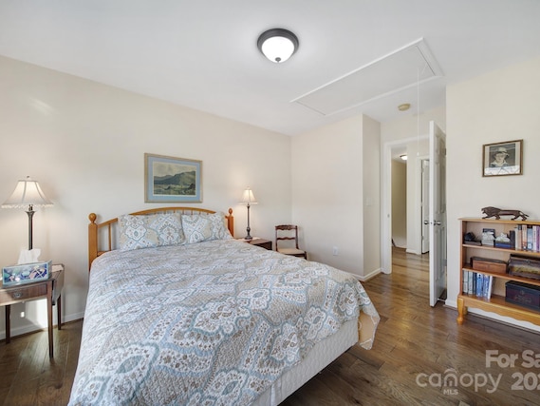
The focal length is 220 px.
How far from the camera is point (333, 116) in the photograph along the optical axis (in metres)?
3.41

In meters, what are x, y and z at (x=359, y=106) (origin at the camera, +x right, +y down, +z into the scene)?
(1.24, -1.32, 3.04)

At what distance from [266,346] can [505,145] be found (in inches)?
111

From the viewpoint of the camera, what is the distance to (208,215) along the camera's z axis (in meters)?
2.97

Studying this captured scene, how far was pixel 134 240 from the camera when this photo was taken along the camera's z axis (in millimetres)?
2377

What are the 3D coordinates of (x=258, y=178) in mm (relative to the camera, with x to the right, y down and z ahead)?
(-185, -424, 3904)

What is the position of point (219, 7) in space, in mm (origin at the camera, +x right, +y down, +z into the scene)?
(-337, -1329, 1549)

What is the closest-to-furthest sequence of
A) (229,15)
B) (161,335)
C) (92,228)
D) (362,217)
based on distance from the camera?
(161,335), (229,15), (92,228), (362,217)

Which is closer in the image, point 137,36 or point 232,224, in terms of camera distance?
point 137,36

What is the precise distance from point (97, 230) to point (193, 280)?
1750 millimetres

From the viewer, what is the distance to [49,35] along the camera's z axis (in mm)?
1874

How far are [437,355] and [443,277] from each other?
1557 mm

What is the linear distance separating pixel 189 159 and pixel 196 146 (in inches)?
8.6

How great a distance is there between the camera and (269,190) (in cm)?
406

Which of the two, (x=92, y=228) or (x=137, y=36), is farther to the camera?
(x=92, y=228)

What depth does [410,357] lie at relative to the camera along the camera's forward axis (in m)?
1.70

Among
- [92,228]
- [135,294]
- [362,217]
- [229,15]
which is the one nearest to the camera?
[135,294]

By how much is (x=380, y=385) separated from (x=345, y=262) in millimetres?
2140

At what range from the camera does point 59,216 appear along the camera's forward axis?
2.35 meters

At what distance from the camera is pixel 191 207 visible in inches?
124

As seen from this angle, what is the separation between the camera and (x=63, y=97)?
7.81 feet

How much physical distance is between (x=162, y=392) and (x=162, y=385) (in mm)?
22

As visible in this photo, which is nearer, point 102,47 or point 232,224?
point 102,47
